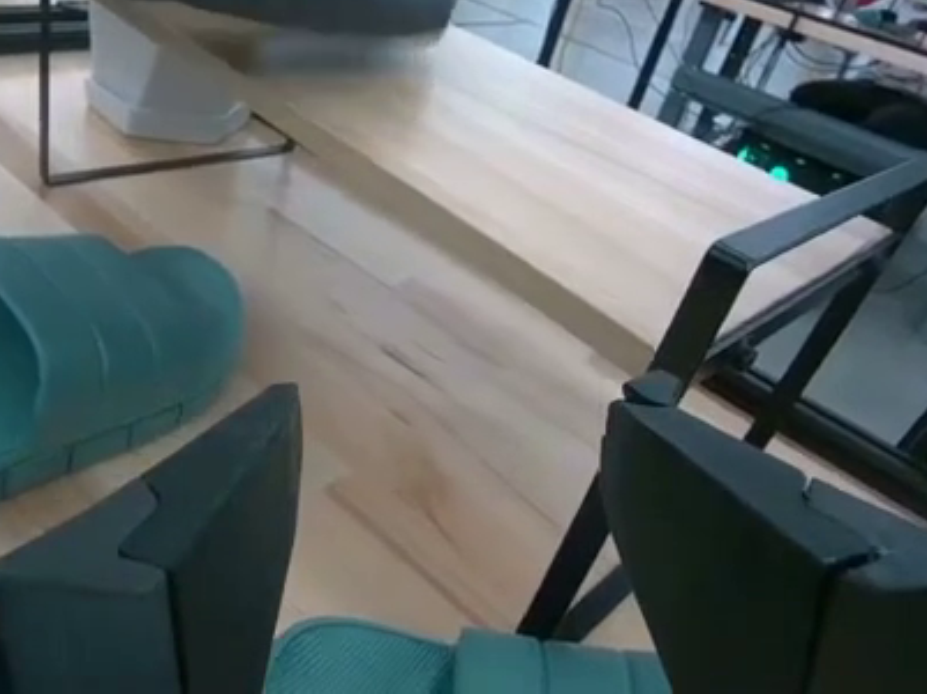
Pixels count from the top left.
Input: Project the fingertip-to-teal slide at x=61, y=350 vector onto the approach axis: how long is it in centimeters? Roughly is fine. Return JSON.
Output: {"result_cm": 15}
Input: How far left or right of the fingertips is the teal slide at x=61, y=350 in centimeters? Roughly is fine. Return JSON. Use signs: + is left.
Output: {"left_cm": 13}
